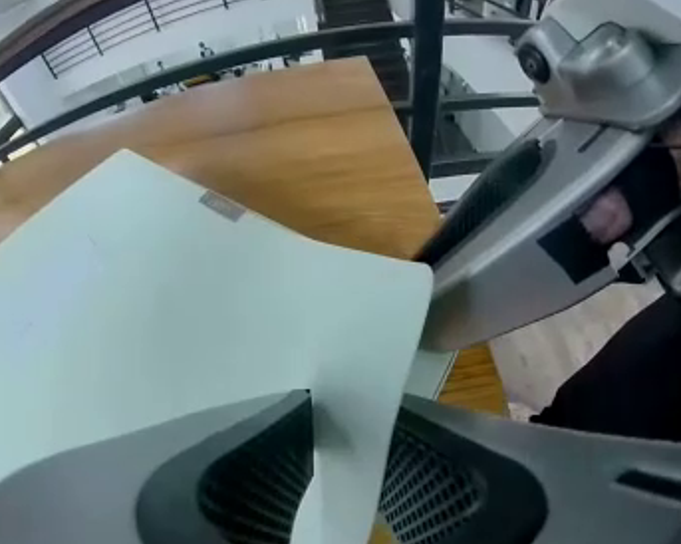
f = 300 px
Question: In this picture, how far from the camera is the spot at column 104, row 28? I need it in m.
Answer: 3.870 m

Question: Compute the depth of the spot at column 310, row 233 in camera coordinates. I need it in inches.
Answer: 9.2 in

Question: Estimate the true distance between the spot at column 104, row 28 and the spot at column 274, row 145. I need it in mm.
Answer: 7457 mm

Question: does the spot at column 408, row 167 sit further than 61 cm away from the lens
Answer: nope

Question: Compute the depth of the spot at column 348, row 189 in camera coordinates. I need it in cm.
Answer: 25.4 cm

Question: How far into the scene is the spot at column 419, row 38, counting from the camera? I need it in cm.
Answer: 44.7 cm

